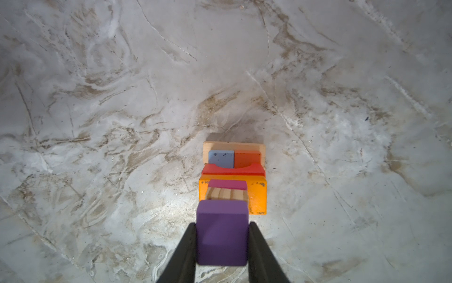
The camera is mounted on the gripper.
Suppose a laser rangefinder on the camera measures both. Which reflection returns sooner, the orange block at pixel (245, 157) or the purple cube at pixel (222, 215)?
The purple cube

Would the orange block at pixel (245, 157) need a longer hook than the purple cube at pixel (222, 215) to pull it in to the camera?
Yes

